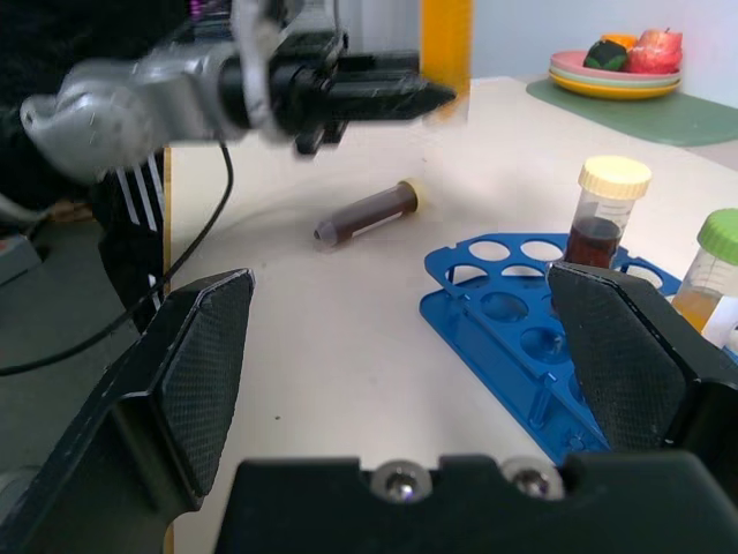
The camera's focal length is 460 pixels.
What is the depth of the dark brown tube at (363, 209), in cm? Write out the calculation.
Physical span ≈ 2.6 cm
Edges: (359, 199), (371, 226)
Span in the image = √((371 − 359)² + (226 − 199)²) = 30 px
Depth = focal length × physical span ÷ span in the image = 460 × 2.6 ÷ 30 = 39.9 cm
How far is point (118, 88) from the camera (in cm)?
25.5
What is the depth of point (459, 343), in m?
0.285
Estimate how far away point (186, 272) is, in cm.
36.6
